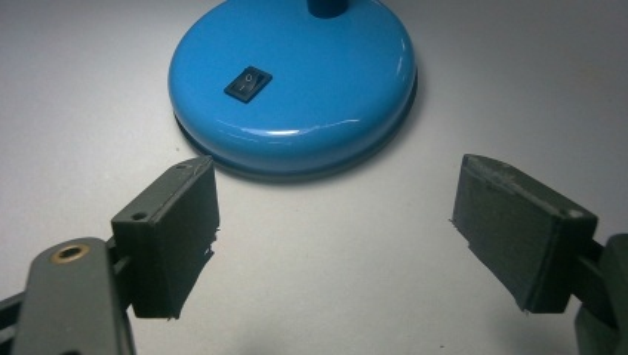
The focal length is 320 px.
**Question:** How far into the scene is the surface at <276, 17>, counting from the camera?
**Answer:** About 7.4 inches.

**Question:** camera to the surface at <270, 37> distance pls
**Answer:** About 7.0 inches.

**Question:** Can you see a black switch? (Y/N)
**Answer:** Y.

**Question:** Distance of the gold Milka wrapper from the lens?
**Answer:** Can't see any gold Milka wrapper.

